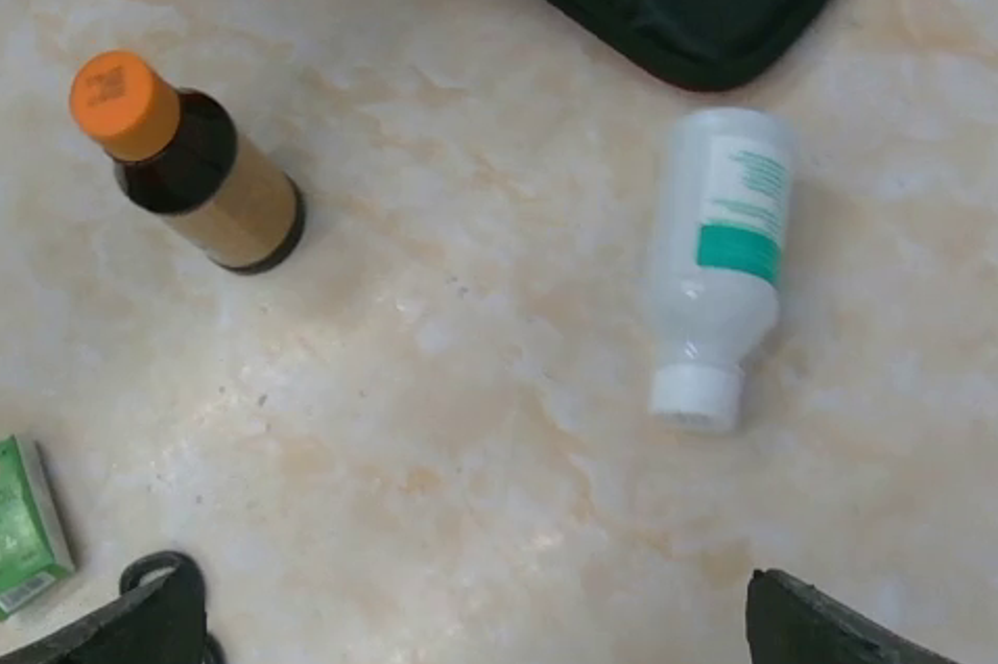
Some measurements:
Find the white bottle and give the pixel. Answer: (x=719, y=255)
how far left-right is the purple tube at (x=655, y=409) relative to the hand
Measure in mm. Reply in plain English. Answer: I can't spot any purple tube.
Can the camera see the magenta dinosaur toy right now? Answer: No.
